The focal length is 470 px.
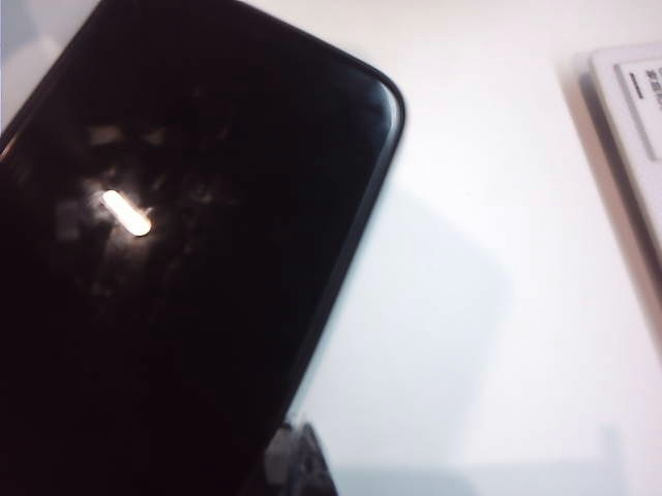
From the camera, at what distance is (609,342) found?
12.4 cm

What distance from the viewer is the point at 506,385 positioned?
0.118m

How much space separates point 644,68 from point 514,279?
0.266 ft

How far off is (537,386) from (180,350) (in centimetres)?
8.6

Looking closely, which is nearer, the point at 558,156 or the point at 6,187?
the point at 6,187

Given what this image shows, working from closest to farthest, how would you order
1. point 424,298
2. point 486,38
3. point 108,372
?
point 108,372, point 424,298, point 486,38

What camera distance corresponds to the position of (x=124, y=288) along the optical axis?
10.1 centimetres

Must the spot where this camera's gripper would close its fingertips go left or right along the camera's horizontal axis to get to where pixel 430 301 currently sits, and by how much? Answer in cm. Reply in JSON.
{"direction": "right", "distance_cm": 3.3}

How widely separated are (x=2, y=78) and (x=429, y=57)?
11.5 centimetres

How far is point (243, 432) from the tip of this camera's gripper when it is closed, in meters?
0.011

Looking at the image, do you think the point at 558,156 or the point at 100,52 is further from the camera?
the point at 558,156

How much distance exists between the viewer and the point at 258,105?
0.116 m

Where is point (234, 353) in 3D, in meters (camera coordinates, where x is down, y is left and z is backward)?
(0.023, 0.022, -0.101)

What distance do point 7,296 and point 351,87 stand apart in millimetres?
95

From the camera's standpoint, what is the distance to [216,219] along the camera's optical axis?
10.7 cm

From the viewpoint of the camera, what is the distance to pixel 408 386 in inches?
4.52

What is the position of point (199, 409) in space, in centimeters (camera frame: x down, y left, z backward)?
(3.4, 2.8, -9.7)

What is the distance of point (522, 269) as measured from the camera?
12.6 cm

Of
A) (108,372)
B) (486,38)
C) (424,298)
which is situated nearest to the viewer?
(108,372)

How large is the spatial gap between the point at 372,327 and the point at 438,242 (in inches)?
1.13

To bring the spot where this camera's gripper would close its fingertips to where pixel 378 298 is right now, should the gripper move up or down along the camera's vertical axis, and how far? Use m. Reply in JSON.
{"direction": "up", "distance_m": 0.024}

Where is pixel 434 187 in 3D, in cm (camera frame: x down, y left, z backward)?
(-1.6, -2.7, -12.9)

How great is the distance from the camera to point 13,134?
0.348 feet

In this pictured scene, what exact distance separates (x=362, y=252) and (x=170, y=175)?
5.0 cm

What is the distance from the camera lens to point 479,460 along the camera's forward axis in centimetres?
11.3

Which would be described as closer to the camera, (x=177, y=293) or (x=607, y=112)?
(x=177, y=293)

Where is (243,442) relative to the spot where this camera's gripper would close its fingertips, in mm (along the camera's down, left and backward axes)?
(4, 10, -2)
